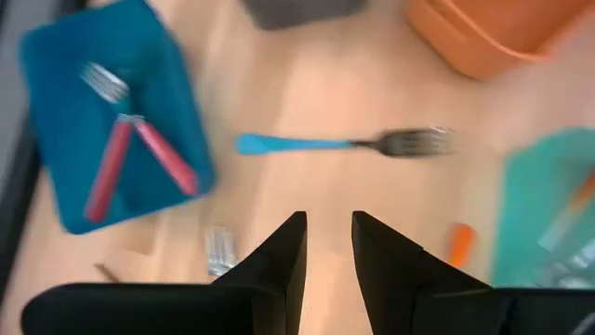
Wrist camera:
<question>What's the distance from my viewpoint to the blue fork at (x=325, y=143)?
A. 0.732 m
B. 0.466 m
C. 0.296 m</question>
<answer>C.</answer>
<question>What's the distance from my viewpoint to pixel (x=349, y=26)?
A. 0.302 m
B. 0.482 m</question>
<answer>A.</answer>
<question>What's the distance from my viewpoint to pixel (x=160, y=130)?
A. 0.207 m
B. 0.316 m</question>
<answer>B.</answer>
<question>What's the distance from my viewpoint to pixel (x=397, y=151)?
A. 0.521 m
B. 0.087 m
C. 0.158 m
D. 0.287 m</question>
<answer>D.</answer>
